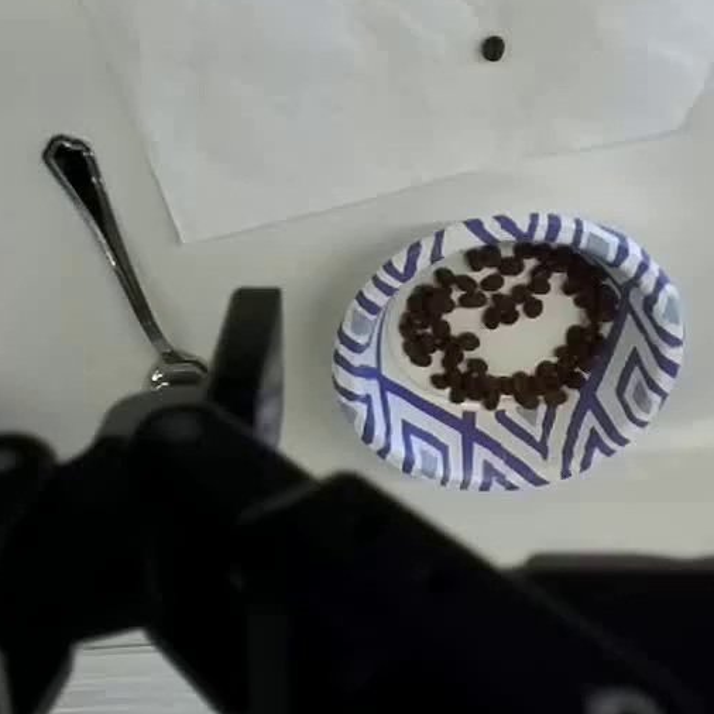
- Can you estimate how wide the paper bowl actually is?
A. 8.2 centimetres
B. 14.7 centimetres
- B.
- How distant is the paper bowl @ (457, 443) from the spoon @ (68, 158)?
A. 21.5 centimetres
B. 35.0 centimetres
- A.
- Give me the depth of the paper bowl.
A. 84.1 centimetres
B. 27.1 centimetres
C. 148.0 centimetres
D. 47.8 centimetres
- D.
